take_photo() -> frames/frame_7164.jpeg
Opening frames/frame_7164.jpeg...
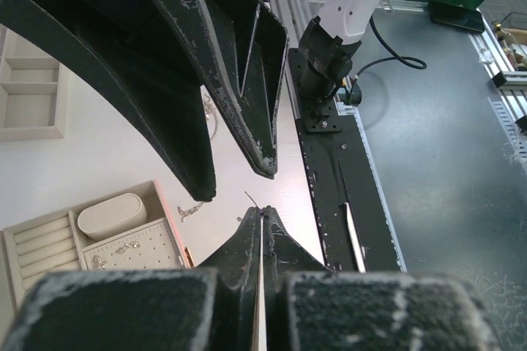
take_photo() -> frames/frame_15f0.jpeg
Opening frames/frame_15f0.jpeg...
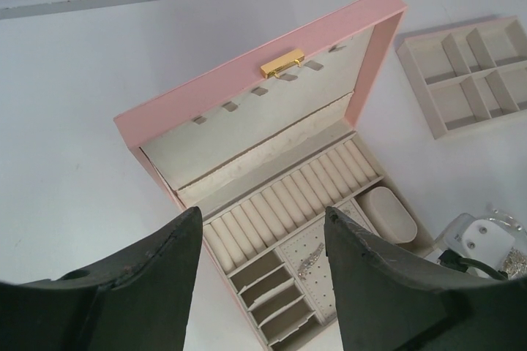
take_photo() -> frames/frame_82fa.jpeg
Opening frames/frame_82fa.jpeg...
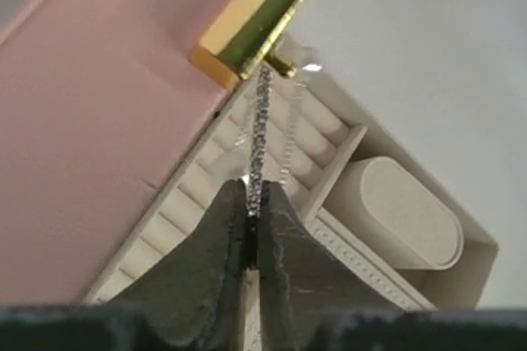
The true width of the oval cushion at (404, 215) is 4.2 centimeters.
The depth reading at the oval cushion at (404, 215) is 30.9 centimeters.
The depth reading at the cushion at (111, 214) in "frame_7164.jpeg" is 36.3 centimeters.
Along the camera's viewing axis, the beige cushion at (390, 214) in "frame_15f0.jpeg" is 36.3 centimeters out.
